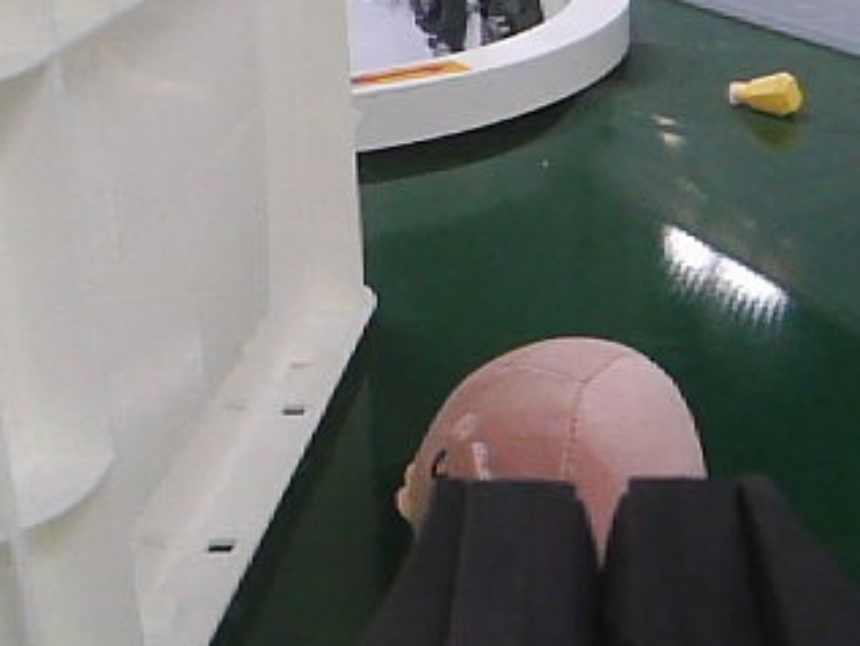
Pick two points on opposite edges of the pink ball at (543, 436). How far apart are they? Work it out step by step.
Real span ~ 7.4 cm
Endpoints: (436, 420), (704, 462)
Span in pixels = sqrt((704 - 436)**2 + (462 - 420)**2) = 271 px
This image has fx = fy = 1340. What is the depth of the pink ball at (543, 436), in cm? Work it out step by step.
Distance from the camera = focal length * real span / span in pixels = 1340 * 7.4 / 271 = 36.6 cm
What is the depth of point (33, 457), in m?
0.271
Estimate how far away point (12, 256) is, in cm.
25.6
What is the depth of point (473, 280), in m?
0.580
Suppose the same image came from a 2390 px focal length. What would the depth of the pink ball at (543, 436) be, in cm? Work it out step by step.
Distance from the camera = focal length * real span / span in pixels = 2390 * 7.4 / 271 = 65.3 cm
